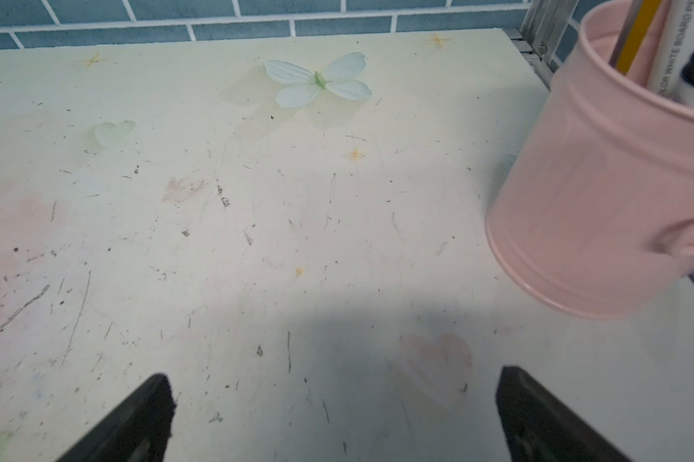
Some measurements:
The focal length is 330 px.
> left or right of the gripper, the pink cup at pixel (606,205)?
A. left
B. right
B.
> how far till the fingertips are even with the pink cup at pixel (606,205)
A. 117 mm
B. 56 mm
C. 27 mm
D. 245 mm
B.
